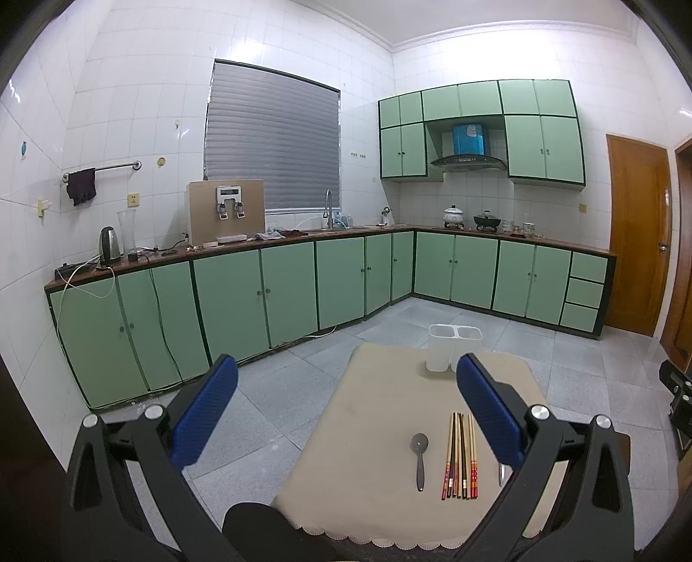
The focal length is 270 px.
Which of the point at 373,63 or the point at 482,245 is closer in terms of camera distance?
the point at 482,245

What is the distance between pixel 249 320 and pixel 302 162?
4.989ft

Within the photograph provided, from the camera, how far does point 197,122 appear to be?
147.6 centimetres

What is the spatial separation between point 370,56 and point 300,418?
394.3 cm

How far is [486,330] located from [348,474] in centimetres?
203.6

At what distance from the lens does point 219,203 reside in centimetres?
150.0

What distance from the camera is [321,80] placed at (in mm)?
2166

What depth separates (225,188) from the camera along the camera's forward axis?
1513 millimetres

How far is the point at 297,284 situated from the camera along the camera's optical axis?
5.920 ft

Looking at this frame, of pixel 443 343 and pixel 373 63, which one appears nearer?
pixel 443 343

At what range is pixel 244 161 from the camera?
1.849 meters

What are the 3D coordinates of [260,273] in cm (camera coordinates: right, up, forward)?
(-54.1, 6.8, 159.1)

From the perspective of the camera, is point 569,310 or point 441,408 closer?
point 441,408

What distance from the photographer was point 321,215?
2535 mm

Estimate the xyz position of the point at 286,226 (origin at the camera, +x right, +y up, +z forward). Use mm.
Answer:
(-544, 503, 2266)

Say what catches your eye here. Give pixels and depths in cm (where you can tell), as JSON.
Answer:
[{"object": "white two-compartment utensil holder", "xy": [452, 346], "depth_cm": 67.2}, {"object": "dark grey spoon", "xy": [420, 458], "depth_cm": 42.4}, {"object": "kettle", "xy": [108, 246]}, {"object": "water dispenser", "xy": [227, 212]}, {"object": "beige cloth", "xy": [372, 432], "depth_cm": 50.6}]

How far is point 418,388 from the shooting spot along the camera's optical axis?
650 millimetres

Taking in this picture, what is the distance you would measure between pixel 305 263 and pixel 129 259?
1.172 m
